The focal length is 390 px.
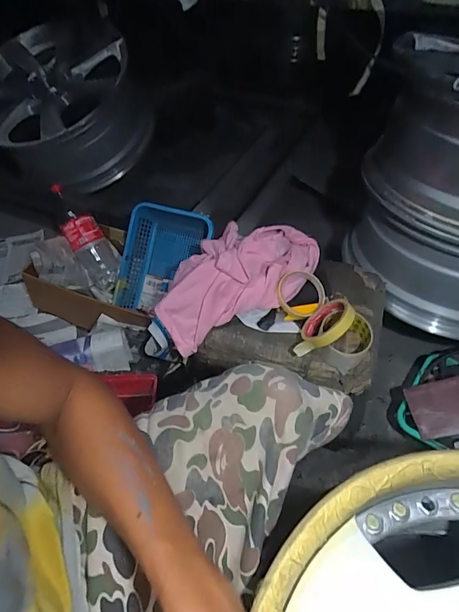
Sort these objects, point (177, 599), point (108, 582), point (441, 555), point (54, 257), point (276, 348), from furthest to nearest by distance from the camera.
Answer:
point (54, 257) > point (276, 348) > point (441, 555) > point (108, 582) > point (177, 599)

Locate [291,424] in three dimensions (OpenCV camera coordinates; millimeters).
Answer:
(61, 116, 384)

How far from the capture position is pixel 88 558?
0.366 meters

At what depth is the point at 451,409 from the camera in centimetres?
72.9

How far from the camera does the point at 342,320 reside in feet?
1.956

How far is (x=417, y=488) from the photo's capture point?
0.422 meters

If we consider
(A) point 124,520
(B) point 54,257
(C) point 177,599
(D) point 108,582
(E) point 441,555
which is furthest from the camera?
(B) point 54,257

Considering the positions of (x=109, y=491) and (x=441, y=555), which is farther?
(x=441, y=555)

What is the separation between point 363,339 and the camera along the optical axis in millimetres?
657

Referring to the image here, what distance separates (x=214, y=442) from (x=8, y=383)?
19.1cm

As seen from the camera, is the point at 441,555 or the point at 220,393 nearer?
the point at 220,393

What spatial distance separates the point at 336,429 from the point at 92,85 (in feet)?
3.430

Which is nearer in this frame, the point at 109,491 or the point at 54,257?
the point at 109,491

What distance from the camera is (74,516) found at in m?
0.391

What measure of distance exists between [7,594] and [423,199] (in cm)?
74.5

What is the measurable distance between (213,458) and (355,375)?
35.1 cm

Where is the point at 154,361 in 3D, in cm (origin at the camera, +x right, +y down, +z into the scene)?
(-17.4, 12.8, 90.3)

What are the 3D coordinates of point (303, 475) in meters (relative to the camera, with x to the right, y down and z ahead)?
(0.144, 0.332, 0.764)

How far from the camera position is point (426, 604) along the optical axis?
0.335m

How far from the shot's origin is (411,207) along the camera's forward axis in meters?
0.694

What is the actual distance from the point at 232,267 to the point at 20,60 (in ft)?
3.121

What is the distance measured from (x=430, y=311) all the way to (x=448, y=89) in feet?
1.323

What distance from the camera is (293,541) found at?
1.153 feet
